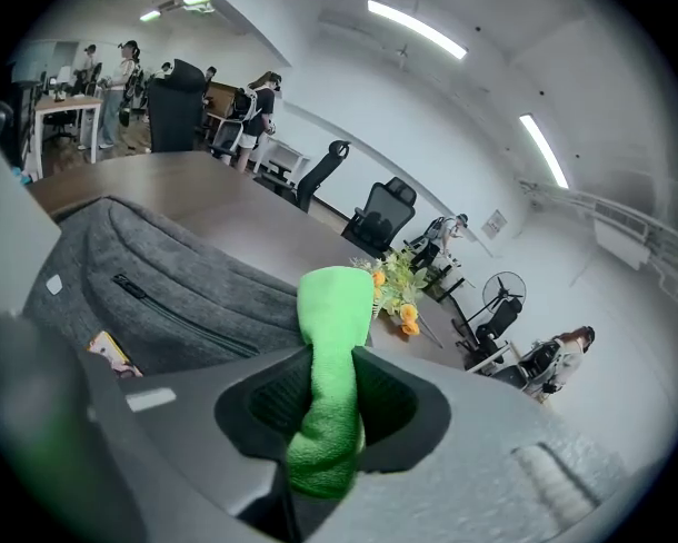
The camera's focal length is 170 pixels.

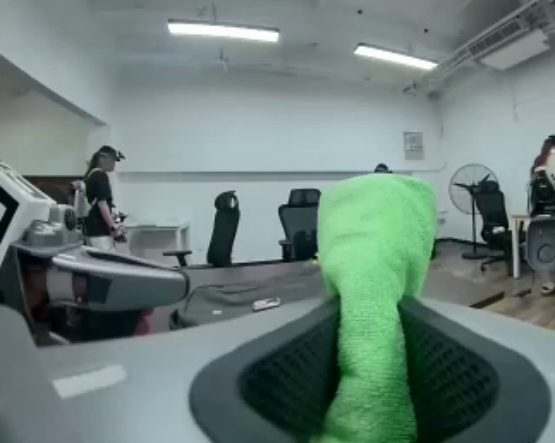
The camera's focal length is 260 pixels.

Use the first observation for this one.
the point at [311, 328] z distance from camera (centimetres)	11
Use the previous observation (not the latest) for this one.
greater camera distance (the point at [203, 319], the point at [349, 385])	point at [203, 319]
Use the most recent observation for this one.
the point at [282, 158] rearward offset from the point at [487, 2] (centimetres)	226
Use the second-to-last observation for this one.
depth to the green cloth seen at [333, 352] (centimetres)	9
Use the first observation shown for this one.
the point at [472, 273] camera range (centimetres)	333
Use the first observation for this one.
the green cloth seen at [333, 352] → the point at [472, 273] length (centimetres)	449
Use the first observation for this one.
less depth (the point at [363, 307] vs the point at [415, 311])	point at [363, 307]
